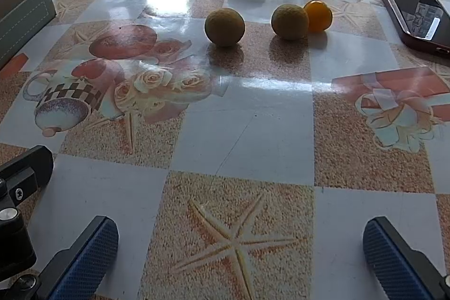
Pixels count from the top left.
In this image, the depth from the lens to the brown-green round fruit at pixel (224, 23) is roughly 6.7 inches.
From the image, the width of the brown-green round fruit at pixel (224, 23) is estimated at 1.0 inches.
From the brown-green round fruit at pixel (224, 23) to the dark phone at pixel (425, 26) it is 6.8 inches.
